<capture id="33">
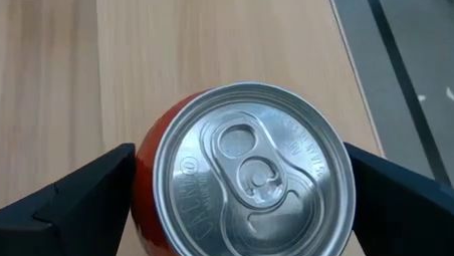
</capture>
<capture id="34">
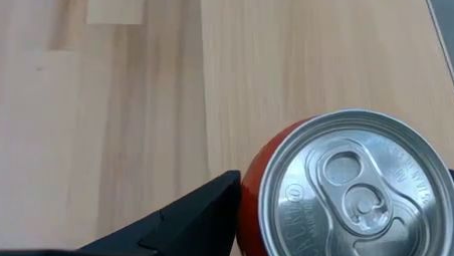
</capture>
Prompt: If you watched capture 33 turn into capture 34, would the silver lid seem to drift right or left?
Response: Right

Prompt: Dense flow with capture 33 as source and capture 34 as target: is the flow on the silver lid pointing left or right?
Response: Right

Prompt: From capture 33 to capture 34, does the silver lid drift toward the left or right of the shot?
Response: Right

